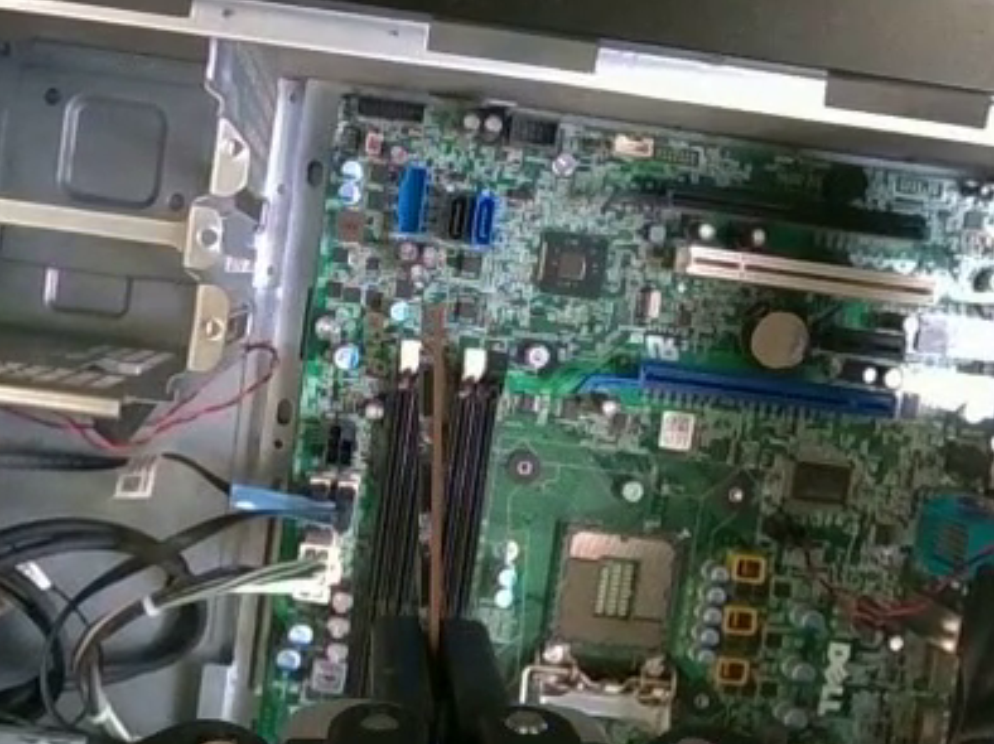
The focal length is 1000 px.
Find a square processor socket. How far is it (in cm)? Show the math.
Pixel: (614, 596)
Endpoints: (605, 653), (623, 536)
Size in pixels = sqrt((623 - 605)^2 + (653 - 536)^2) = 118 px
Real size ≈ 4.2 cm
Depth = focal length * real size / size in pixels = 1000 * 4.2 / 118 = 35.6 cm
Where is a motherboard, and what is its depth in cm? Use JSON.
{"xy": [715, 356], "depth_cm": 34.4}
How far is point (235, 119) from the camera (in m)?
0.211
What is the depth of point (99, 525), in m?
0.319
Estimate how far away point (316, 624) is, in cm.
34.4
